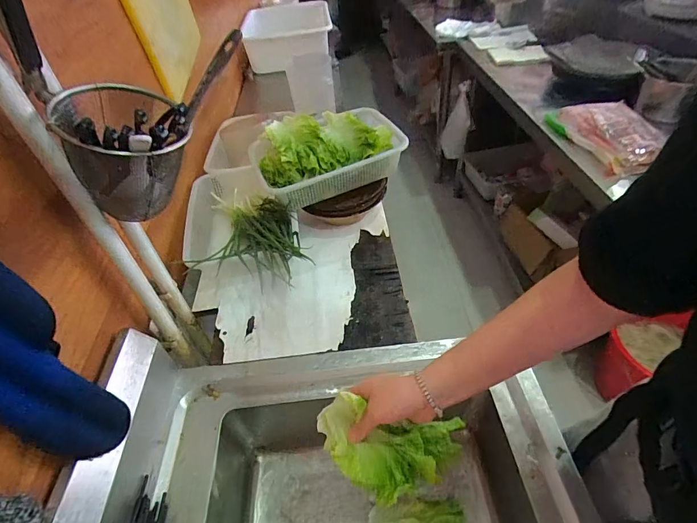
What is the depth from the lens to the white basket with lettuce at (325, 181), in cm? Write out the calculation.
Edge pixels: (259, 180), (406, 135)
Real span across the view ≈ 32.1 cm
Span in the image = √((406 - 259)² + (180 - 135)²) = 154 px
Focal length ≈ 380 px
Distance from the camera = focal length × real span / span in the image = 380 × 32.1 / 154 = 79.2 cm
